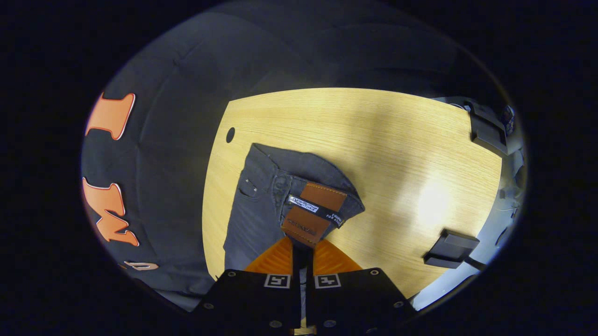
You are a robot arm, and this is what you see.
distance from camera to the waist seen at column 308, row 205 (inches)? 5.2
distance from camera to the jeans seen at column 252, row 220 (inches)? 12.0
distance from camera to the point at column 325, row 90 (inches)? 9.7
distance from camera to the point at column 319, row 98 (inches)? 9.9
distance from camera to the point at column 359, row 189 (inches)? 7.8
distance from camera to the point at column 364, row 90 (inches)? 8.0
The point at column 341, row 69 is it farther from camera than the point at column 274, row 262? Yes
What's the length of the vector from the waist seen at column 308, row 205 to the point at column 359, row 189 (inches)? 4.0
